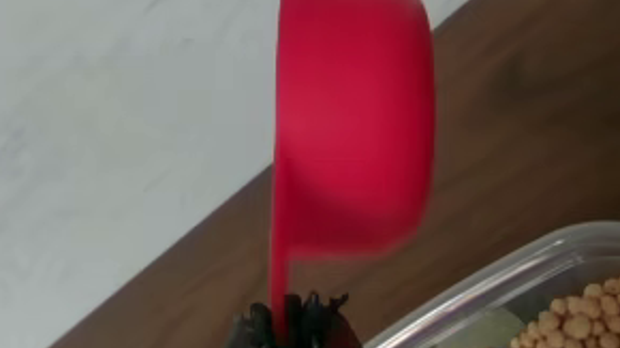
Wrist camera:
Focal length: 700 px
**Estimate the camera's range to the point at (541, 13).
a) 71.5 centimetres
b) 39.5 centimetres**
b

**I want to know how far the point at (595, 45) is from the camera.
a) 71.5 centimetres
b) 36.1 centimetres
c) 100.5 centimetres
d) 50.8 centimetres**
b

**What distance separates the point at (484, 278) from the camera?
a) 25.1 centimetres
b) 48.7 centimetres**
a

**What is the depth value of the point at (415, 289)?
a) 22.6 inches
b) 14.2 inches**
b

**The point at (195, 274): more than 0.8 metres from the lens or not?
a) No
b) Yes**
a

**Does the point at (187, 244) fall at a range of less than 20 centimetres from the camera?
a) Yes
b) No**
b

